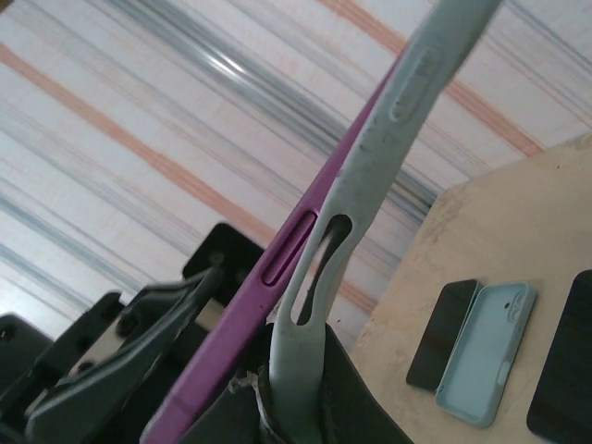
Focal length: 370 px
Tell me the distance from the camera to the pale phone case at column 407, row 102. Approximately 77 mm
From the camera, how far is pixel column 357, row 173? Approximately 74 mm
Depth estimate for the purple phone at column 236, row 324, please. Approximately 92 mm
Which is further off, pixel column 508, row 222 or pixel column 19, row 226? Pixel column 19, row 226
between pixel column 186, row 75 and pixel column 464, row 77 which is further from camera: Pixel column 186, row 75
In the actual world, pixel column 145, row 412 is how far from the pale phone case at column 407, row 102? Approximately 125 mm
